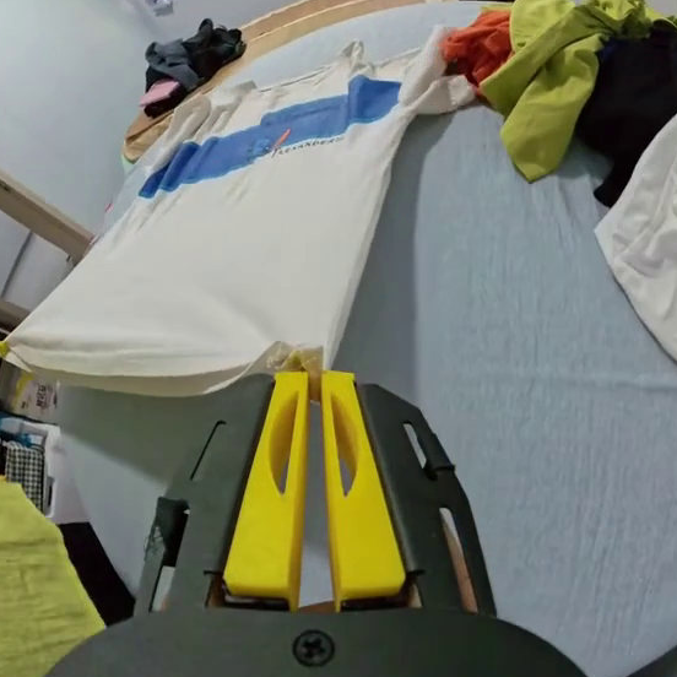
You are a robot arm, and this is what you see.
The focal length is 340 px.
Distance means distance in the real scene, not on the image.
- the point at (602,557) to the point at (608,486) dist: 87mm
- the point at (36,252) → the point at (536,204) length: 5195mm
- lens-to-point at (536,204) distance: 499mm
